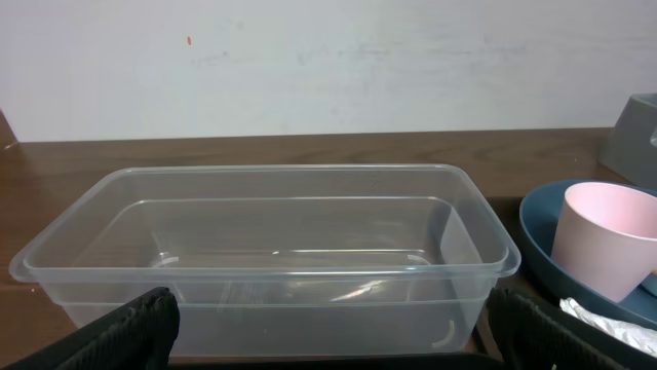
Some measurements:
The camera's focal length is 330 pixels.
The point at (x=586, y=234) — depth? Approximately 24.8 cm
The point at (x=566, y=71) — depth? Approximately 57.0 cm
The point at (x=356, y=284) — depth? Approximately 19.8 cm
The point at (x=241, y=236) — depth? Approximately 34.0 cm
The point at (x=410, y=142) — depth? Approximately 58.0 cm
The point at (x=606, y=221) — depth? Approximately 28.1 cm
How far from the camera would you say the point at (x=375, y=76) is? Approximately 56.7 cm
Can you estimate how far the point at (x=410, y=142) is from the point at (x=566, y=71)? Approximately 29.5 cm
